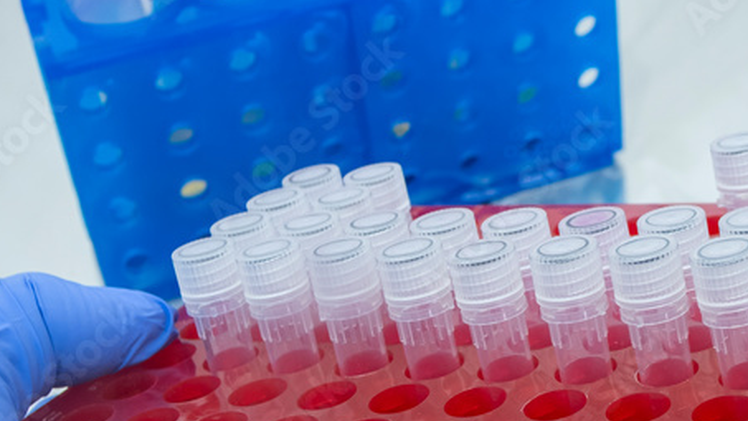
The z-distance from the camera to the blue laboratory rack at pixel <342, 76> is fifty-one centimetres.
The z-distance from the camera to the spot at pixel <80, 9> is forty-eight centimetres.
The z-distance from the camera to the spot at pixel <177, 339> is forty-four centimetres.
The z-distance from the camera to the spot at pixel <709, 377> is forty-one centimetres.
